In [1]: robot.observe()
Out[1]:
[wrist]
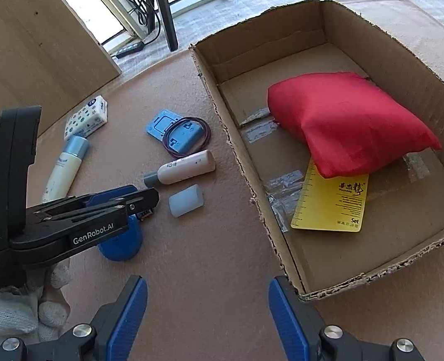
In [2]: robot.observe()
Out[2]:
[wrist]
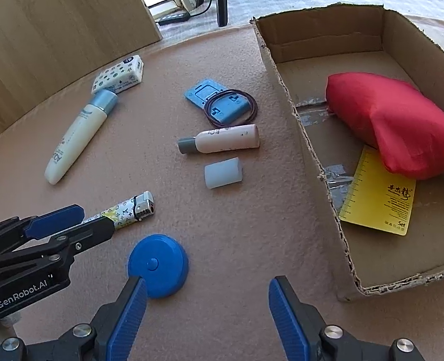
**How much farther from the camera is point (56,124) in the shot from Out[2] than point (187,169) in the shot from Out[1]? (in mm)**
139 millimetres.

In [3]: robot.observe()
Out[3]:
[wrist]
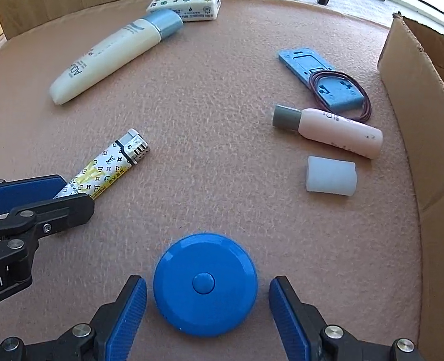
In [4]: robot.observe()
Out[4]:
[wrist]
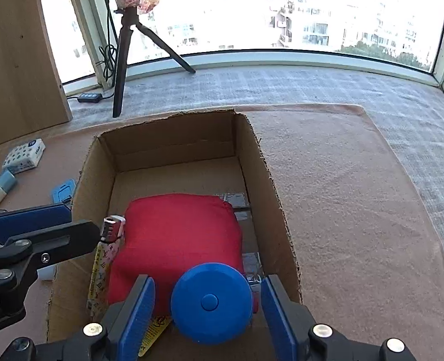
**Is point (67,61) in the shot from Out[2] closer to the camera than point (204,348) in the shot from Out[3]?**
No.

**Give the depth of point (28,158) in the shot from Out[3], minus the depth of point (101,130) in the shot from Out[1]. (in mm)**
-174 millimetres.

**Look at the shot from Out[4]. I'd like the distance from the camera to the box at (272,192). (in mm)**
About 192 millimetres.

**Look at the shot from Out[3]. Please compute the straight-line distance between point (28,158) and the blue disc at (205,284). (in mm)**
About 183 millimetres.

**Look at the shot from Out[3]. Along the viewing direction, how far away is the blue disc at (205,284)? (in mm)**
About 105 millimetres.

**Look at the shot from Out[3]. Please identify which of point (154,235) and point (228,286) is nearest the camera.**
Point (228,286).

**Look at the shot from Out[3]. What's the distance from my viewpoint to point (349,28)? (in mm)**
About 235 millimetres.

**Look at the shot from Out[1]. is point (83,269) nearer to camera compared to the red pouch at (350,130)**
No.

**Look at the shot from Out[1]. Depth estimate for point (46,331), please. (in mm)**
About 126 millimetres.

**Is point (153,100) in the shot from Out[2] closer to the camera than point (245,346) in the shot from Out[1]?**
No.

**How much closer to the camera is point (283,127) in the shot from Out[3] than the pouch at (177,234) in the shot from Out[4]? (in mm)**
25 millimetres.

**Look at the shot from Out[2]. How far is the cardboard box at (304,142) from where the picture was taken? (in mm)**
About 138 millimetres.

